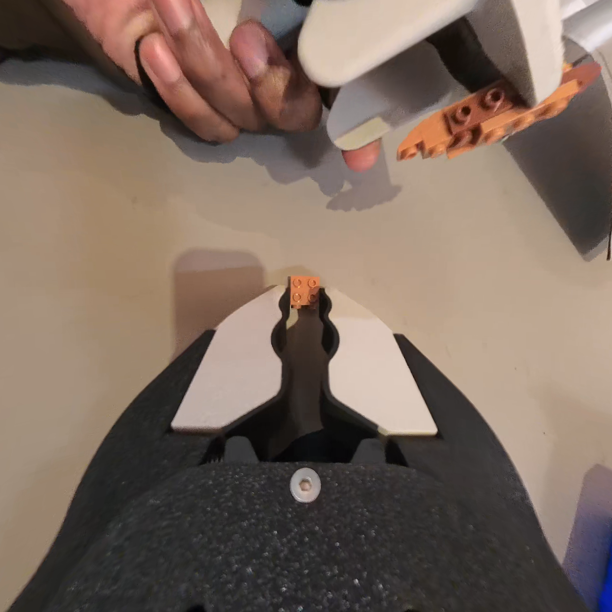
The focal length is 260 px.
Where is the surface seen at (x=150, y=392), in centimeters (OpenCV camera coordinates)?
(-4.3, 2.4, 7.1)

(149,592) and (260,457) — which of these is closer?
(149,592)

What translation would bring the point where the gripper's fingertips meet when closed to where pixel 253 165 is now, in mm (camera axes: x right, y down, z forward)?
(-31, -76, 11)

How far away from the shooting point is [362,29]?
0.072 meters

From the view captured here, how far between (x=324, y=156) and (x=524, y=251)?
0.480ft

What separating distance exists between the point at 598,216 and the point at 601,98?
0.098m

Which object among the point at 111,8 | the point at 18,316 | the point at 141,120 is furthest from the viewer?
the point at 141,120

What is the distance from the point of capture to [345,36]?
0.242 ft

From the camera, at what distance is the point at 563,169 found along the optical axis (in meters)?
0.184

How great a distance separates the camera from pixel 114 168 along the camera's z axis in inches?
5.69

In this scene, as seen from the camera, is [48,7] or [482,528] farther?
[48,7]

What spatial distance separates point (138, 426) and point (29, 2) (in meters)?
0.178

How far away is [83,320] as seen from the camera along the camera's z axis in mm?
132

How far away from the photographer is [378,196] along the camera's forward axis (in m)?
0.163

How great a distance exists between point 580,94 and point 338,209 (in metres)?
0.215

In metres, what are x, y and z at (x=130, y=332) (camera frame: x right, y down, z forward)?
(-0.092, 0.014, 0.135)

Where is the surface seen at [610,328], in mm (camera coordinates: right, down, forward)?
(204, 15, 172)

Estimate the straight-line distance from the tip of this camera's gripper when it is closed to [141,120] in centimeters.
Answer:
13.8

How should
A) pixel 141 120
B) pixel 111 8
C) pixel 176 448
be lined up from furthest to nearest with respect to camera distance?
pixel 141 120, pixel 111 8, pixel 176 448

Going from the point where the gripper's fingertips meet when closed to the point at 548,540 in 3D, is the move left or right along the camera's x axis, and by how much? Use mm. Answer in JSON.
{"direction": "right", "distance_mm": 140}

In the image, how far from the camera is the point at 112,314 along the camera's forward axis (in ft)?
0.442

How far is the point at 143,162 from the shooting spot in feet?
0.482

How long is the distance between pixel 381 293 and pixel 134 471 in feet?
0.448

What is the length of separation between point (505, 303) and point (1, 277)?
285 mm

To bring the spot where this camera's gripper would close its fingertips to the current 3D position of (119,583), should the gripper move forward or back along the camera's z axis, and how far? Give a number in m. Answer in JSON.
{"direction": "back", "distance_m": 0.106}

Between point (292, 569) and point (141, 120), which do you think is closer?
point (292, 569)

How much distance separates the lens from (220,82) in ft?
0.333
